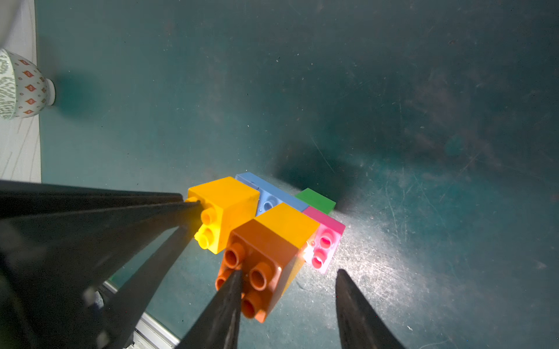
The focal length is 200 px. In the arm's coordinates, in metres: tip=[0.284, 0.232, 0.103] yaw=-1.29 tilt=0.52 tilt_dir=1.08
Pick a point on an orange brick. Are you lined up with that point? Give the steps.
Orange brick: at (263, 251)
Spot straight below the gripper: (284, 283)
Gap right in the image ≈ -0.006 m
Gap up in the image ≈ 0.018 m
Image right, in the arm's axes = (cos(yaw), sin(yaw)) = (cos(-1.29), sin(-1.29)) = (0.277, -0.961)
Image up, in the arm's axes = (-sin(yaw), cos(yaw)) = (0.961, 0.277)
Move = gap right * image right + gap up * image up = -0.006 * (0.277, -0.961) + 0.018 * (0.961, 0.277) = (0.016, 0.011) m
New position = tip + move = (0.284, 0.232) + (0.016, 0.011) = (0.300, 0.243) m
Length of the move = sqrt(0.016^2 + 0.011^2) = 0.019 m
Lined up (within 0.02 m)? 0.019 < 0.02, so yes
